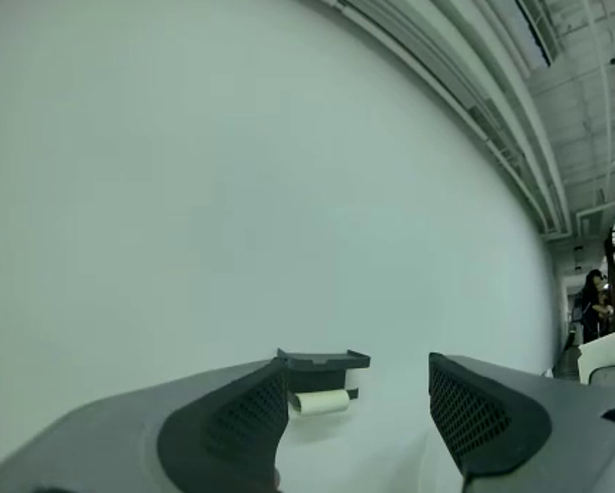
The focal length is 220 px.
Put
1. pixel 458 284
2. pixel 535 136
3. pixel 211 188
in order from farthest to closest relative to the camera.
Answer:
1. pixel 535 136
2. pixel 458 284
3. pixel 211 188

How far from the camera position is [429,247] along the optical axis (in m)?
0.70

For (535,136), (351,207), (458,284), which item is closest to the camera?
(351,207)

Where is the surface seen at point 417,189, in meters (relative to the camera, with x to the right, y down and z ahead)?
(0.416, -0.223, 0.743)

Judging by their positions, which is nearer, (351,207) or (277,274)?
(277,274)

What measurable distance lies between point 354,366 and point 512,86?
5.557ft

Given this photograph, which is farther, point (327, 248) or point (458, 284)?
point (458, 284)

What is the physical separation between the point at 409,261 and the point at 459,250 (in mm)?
382

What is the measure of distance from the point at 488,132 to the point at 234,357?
2100 millimetres

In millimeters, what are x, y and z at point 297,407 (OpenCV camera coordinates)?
(-28, 283, 334)

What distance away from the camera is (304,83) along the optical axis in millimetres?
606

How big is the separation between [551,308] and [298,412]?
4159 millimetres

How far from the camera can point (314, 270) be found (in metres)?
0.49

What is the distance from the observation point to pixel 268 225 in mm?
464

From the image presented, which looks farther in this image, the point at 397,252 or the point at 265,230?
the point at 397,252

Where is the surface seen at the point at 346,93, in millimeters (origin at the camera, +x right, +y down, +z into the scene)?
(119, -556, 684)

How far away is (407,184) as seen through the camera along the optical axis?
718mm

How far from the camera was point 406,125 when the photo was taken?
0.82 meters

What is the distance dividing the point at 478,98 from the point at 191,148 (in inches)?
66.28

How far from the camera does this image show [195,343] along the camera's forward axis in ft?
1.16

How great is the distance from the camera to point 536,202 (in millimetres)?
1664

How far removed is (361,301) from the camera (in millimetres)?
524

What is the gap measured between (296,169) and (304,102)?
9.82 inches
